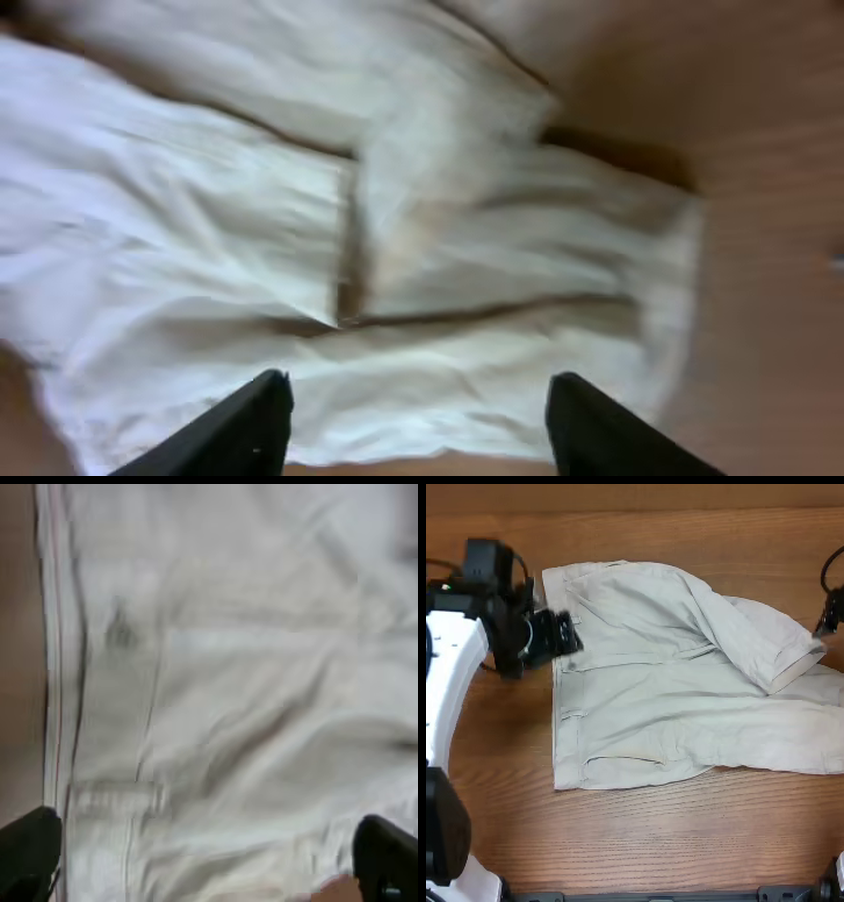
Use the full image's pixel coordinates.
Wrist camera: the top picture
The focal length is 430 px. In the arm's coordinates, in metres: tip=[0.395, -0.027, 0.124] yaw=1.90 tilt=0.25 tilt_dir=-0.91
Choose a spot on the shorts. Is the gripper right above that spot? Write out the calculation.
Shorts: pixel (330, 238)
Going straight down, the gripper lands at: (484, 179)
Gap right in the picture: about -0.085 m
Gap up in the picture: about -0.045 m
Picture right, in the arm's axes = (cos(yaw), sin(yaw)) = (cos(1.90), sin(1.90)) = (-0.323, 0.946)
Picture up, in the arm's axes = (-sin(yaw), cos(yaw)) = (-0.946, -0.323)
Move = gap right * picture right + gap up * picture up = -0.085 * (-0.323, 0.946) + (-0.045) * (-0.946, -0.323) = (0.070, -0.066) m
Goal = tip + move = (0.395, -0.027) + (0.070, -0.066) = (0.465, -0.093) m
Length of the move = sqrt(0.070^2 + (-0.066)^2) = 0.096 m
Lined up (within 0.02 m)? 0.096 >= 0.02, so no
